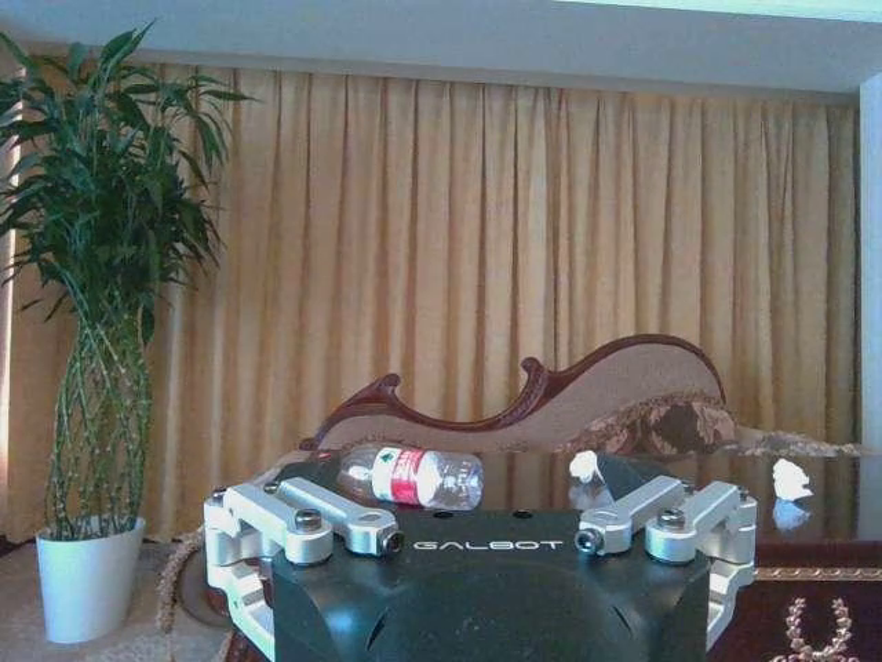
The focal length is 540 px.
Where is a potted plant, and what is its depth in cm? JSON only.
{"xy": [105, 207], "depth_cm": 182.5}
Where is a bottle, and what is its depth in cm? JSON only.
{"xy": [445, 482], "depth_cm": 61.8}
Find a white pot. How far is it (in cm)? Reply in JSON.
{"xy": [87, 575], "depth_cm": 180.7}
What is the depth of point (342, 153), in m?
2.68
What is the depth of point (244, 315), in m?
2.62
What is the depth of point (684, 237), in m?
2.81
